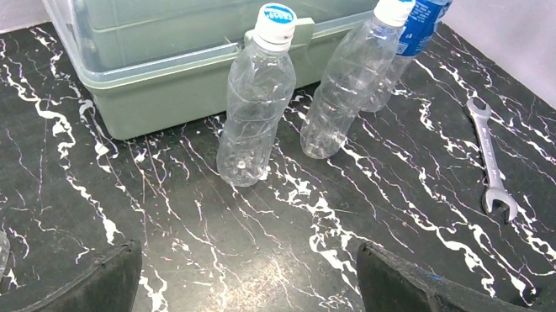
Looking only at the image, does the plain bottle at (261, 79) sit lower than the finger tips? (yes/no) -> no
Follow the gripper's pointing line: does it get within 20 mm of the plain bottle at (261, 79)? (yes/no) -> no
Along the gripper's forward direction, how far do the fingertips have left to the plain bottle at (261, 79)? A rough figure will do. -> 0.20 m
